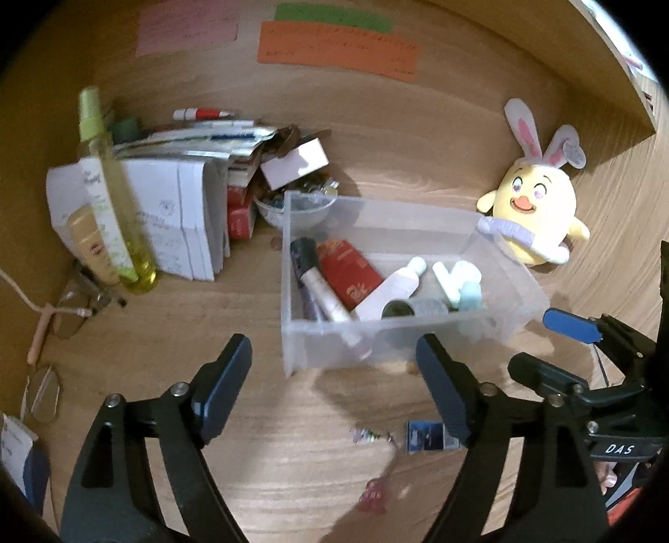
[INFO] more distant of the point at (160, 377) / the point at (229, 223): the point at (229, 223)
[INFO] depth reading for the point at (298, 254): 22.8cm
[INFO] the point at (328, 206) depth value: 27.2cm
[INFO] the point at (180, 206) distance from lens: 19.0cm
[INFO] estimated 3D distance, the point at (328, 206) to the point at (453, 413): 23.9cm
